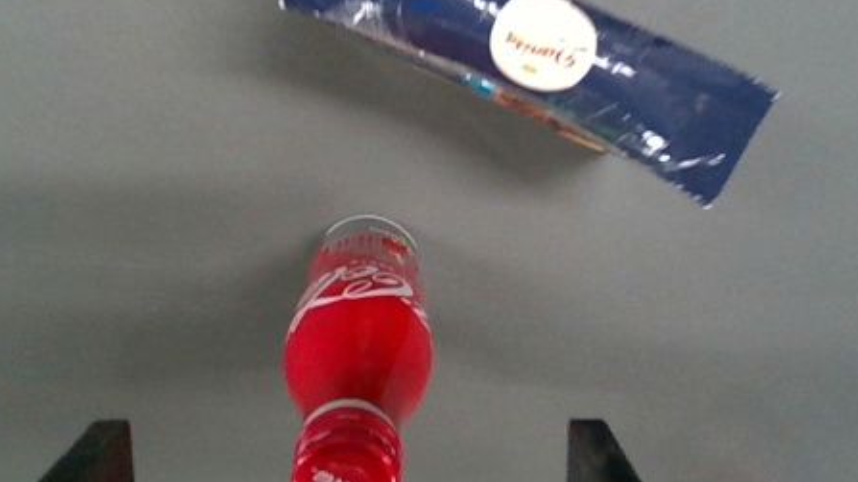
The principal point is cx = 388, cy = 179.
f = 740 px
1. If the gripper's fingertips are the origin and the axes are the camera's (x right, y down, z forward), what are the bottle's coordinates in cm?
(0.0, 0.5, 6.8)
